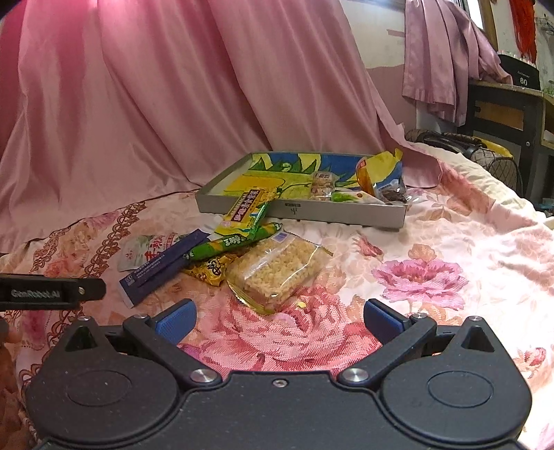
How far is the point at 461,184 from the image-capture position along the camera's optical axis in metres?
0.369

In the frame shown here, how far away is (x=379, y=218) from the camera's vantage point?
0.350 meters

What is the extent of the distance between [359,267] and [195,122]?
0.504m

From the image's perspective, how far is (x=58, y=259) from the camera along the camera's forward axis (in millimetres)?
334

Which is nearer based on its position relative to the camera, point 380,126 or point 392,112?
point 380,126

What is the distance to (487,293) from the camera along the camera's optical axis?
0.743 ft

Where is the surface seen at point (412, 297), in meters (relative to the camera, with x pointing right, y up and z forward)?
(0.143, -0.063, 0.248)

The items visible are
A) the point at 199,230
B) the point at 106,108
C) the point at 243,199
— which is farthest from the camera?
the point at 106,108

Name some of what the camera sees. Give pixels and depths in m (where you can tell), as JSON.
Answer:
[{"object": "dark desk", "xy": [505, 110]}, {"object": "yellow bar", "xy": [244, 209], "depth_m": 0.357}, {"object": "grey tray", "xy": [305, 209], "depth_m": 0.382}, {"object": "dark blue box", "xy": [164, 266], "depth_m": 0.297}, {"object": "gold packet", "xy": [207, 270], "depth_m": 0.300}, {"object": "wire basket", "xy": [499, 166]}]

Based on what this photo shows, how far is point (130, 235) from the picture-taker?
0.399 meters

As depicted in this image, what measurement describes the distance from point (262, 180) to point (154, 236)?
27.8 centimetres

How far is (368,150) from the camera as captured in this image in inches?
21.30

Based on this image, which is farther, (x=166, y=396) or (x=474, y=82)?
(x=474, y=82)

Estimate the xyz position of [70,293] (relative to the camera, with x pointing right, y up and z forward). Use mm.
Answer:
(-154, -40, 142)

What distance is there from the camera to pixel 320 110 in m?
0.543

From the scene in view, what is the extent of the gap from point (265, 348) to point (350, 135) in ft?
1.650

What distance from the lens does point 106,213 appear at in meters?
0.464

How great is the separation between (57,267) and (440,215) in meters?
0.646
